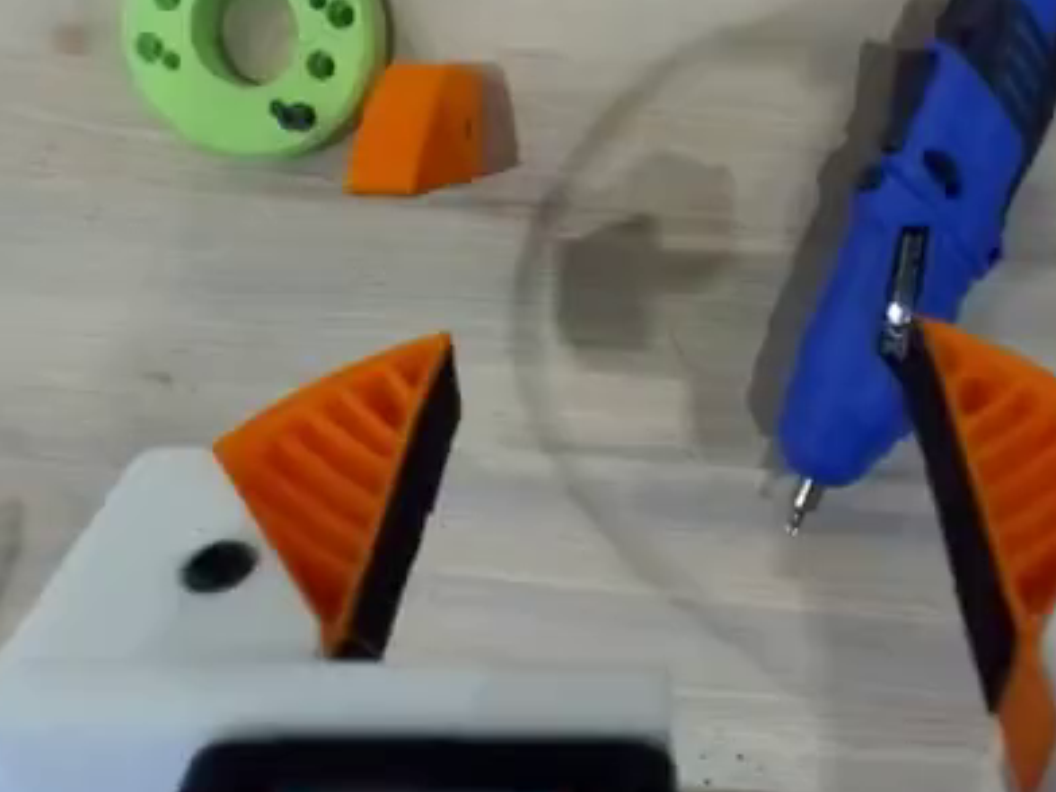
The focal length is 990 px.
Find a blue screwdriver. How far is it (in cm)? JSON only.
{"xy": [976, 82], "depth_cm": 31.8}
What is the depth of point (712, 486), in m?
0.387
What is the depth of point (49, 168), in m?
0.374
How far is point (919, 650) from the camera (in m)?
0.397
